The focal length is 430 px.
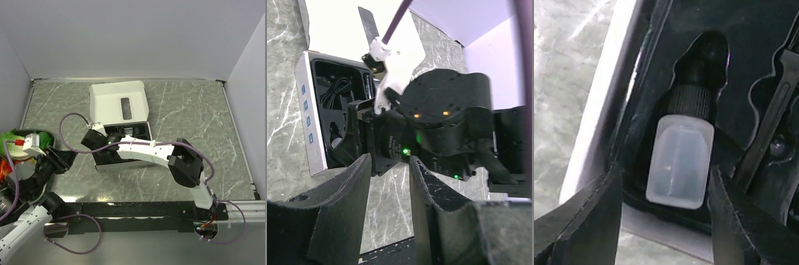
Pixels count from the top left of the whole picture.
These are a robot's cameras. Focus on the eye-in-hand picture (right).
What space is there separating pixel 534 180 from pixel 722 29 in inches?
5.46

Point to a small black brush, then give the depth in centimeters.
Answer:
[785, 101], 15.0 centimeters

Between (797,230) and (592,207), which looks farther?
(797,230)

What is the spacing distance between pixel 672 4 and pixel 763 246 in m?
0.089

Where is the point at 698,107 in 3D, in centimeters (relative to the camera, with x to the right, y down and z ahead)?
(1.1, -0.9, 15.2)

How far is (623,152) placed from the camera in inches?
6.34

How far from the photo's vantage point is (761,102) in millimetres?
151

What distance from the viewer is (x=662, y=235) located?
6.48 inches

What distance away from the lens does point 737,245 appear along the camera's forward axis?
8.3 centimetres

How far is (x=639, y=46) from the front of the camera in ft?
0.475

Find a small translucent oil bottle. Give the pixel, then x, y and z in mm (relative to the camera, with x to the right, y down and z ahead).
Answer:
(680, 159), at (5, 9, 153)

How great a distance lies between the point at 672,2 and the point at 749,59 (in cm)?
3.2

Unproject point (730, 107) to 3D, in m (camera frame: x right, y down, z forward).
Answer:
(0.023, -0.009, 0.152)

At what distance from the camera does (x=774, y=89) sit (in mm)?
149

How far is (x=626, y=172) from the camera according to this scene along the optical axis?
0.163m

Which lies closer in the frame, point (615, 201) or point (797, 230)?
point (615, 201)

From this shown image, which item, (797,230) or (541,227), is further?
(797,230)

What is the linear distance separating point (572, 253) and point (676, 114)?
3.03 inches

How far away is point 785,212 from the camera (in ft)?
0.542
